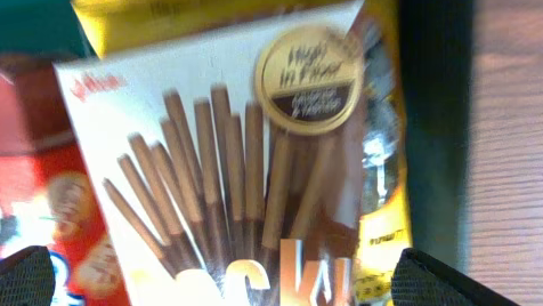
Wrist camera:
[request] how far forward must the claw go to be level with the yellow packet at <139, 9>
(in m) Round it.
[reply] Roughly 0.05 metres
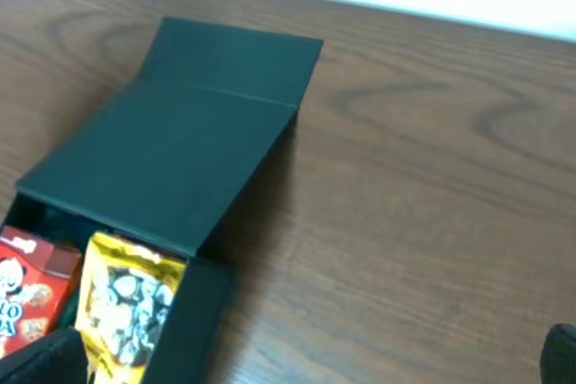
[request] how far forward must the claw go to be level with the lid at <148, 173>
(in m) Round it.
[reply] Roughly 0.31 metres
